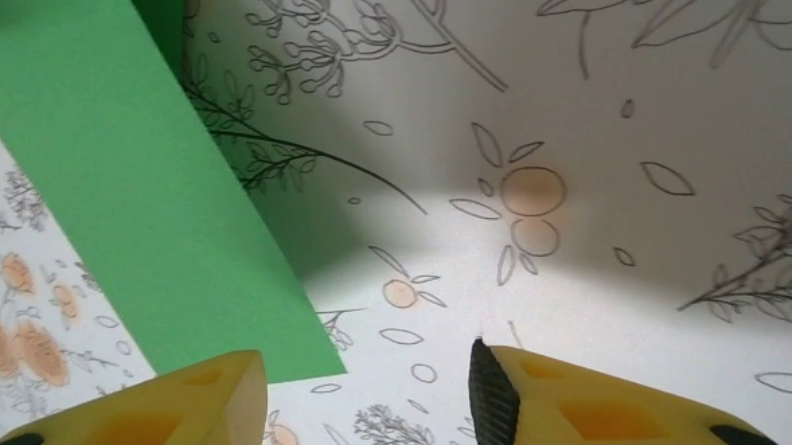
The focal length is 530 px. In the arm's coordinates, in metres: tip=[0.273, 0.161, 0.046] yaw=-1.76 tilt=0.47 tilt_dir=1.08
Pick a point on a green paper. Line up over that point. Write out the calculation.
Green paper: at (41, 31)
Spot straight below the gripper: (435, 281)
Gap right in the image ≈ -0.091 m
Gap up in the image ≈ 0.058 m
Image right, in the arm's axes = (cos(yaw), sin(yaw)) = (cos(-1.76), sin(-1.76)) = (-0.188, -0.982)
Image up, in the arm's axes = (-sin(yaw), cos(yaw)) = (0.982, -0.188)
Move = gap right × image right + gap up × image up = -0.091 × (-0.188, -0.982) + 0.058 × (0.982, -0.188) = (0.074, 0.078) m
New position = tip + move = (0.273, 0.161) + (0.074, 0.078) = (0.347, 0.239) m
Length of the move = √(0.074² + 0.078²) = 0.108 m
Lined up already (within 0.02 m)? 0.108 ≥ 0.02, so no
